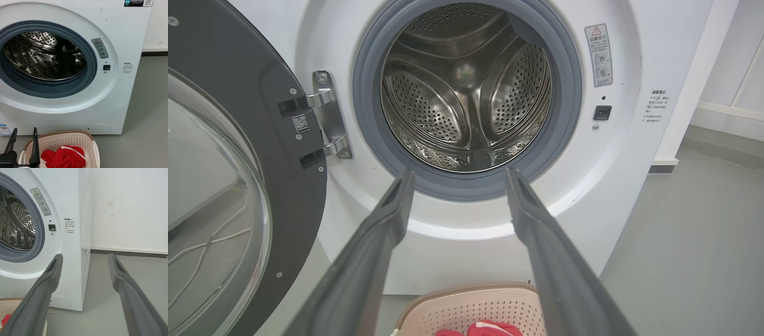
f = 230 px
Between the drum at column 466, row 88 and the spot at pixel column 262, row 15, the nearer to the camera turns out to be the spot at pixel column 262, row 15.
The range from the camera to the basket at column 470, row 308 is four hundred sixty-one millimetres.
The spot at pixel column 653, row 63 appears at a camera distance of two hundred eighty-four millimetres.
